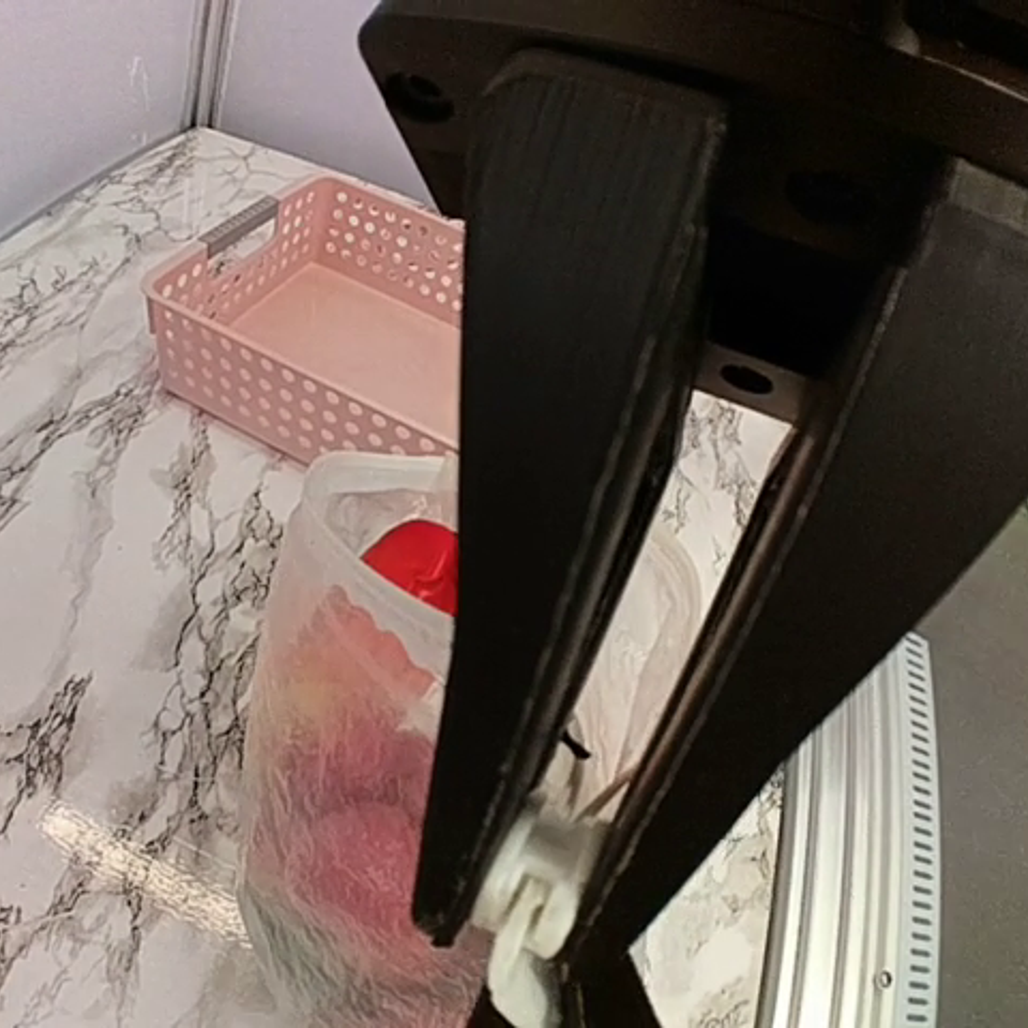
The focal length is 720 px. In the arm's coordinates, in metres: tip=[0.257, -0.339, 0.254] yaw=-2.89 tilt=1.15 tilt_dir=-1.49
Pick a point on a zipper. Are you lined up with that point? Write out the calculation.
Zipper: pixel (540, 911)
Where the gripper would land if lowered vertically: (564, 904)
Gap right in the image ≈ -0.013 m
Gap up in the image ≈ -0.006 m
Image right, in the arm's axes = (cos(yaw), sin(yaw)) = (cos(-2.89), sin(-2.89)) = (-0.969, -0.249)
Image up, in the arm's axes = (-sin(yaw), cos(yaw)) = (0.249, -0.969)
Move = gap right * image right + gap up * image up = -0.013 * (-0.969, -0.249) + (-0.006) * (0.249, -0.969) = (0.011, 0.009) m
New position = tip + move = (0.257, -0.339) + (0.011, 0.009) = (0.268, -0.330) m
Length of the move = sqrt(0.011^2 + 0.009^2) = 0.014 m
Lined up (within 0.02 m)? 0.014 < 0.02, so yes
